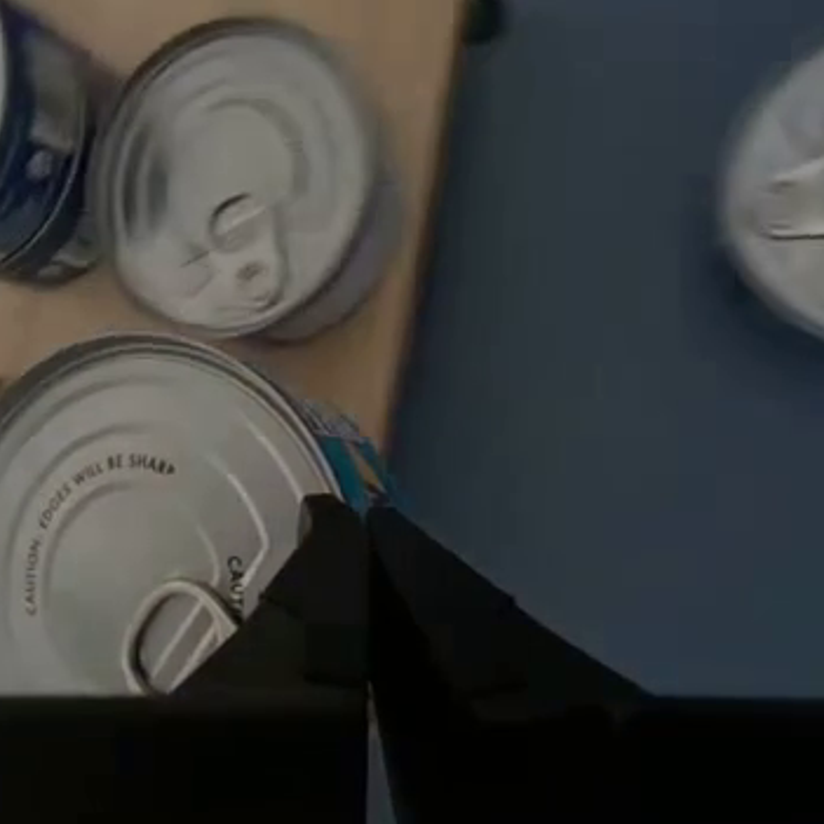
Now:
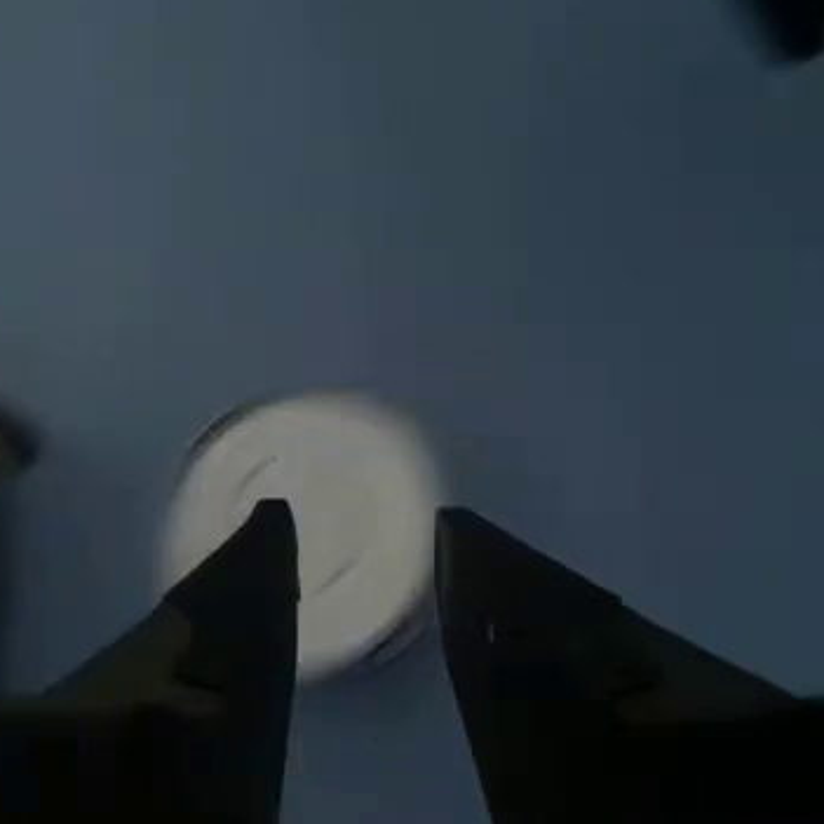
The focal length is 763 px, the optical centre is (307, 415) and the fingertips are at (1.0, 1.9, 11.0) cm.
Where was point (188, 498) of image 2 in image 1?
[780, 111]
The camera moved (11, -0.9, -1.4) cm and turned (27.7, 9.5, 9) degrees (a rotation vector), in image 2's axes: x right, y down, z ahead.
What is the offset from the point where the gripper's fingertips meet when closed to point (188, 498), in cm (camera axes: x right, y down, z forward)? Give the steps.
Match in image 1: (780, 111)
Lens distortion: small
With the camera's turn undone = (780, 111) rotated by (-27.7, -9.5, -9) degrees = (573, 452)
Disparity in x = 573 - 188 = 385 px
Pixels from centre = 573 - 307 = 266 px
Depth = (focal length × move right - pixels from centre × move ahead) / disparity = (763 × 11 - 266 × (-1.4)) / 385 = (8393 - (-372.4)) / 385 = 8765.4 / 385 = 22.8 cm
Right of the camera = (x - centre x) × depth / focal length = (188 - 307) × 22.8 / 763 = -3.6 cm
Down from the camera = (y - centre y) × depth / focal length = (498 - 415) × 22.8 / 763 = 2.5 cm
Offset = (right, down, depth) - fingertips = (-3.6, 2.5, 22.8) - (1.0, 1.9, 11.0) = (-4.6, 0.6, 11.8) cm
Between the fingers? no
